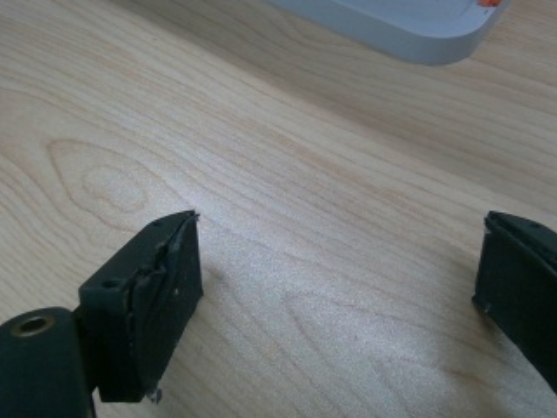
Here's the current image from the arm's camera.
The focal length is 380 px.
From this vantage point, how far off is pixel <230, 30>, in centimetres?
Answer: 15.8 centimetres
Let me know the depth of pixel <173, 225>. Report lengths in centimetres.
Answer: 8.3 centimetres
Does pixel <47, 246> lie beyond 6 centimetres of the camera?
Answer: Yes
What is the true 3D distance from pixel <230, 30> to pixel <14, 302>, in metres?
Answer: 0.123 metres
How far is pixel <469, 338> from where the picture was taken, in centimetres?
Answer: 9.1 centimetres
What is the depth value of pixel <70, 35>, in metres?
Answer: 0.163 metres
